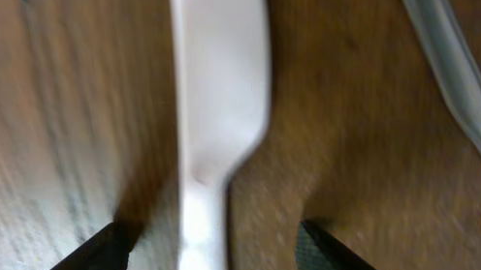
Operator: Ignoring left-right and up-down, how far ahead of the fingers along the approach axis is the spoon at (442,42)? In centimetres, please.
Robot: approximately 1.0 centimetres
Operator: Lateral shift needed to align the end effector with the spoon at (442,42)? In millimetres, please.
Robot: right: 59 millimetres
